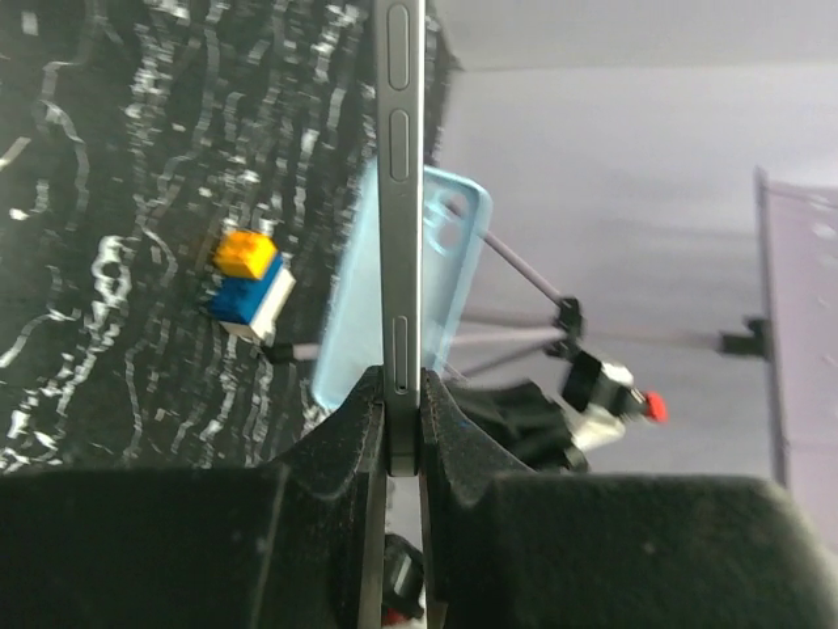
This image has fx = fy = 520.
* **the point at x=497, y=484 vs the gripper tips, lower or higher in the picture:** Lower.
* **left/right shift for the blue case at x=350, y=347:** Left 3.3 centimetres.
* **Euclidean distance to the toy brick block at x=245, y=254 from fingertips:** 28.2 centimetres.
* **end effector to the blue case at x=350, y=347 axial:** 9.8 centimetres.
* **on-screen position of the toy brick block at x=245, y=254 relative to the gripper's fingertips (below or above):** Above.
